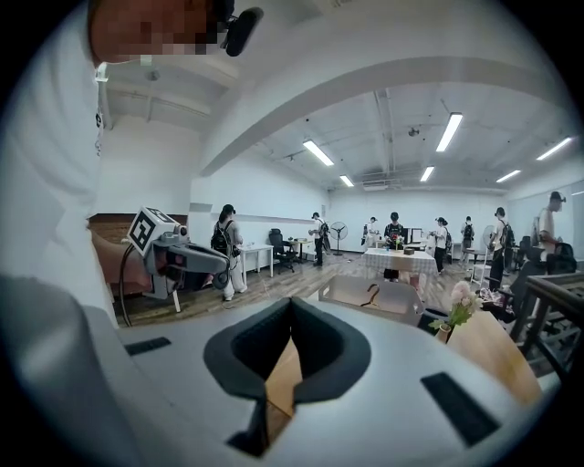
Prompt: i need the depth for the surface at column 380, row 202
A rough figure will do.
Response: 5.2 m

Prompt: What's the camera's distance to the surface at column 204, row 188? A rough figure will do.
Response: 2.2 m

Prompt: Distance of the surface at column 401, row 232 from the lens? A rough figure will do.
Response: 2.5 m

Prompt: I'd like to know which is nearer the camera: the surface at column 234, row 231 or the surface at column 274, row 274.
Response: the surface at column 234, row 231

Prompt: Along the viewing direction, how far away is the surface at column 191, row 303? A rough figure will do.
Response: 1.8 m

